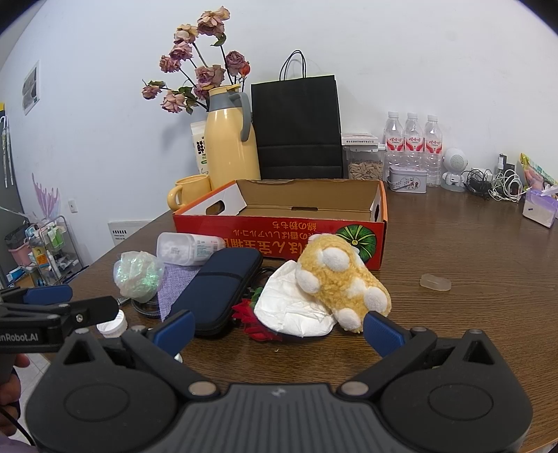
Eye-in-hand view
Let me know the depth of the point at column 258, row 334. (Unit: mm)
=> 233 millimetres.
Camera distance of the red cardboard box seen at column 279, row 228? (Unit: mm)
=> 349 millimetres.
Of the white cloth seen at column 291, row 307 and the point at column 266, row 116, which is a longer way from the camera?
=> The point at column 266, row 116.
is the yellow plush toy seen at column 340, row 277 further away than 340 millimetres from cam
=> No.
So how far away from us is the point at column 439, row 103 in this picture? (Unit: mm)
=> 600 millimetres.
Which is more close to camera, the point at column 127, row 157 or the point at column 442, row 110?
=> The point at column 442, row 110.
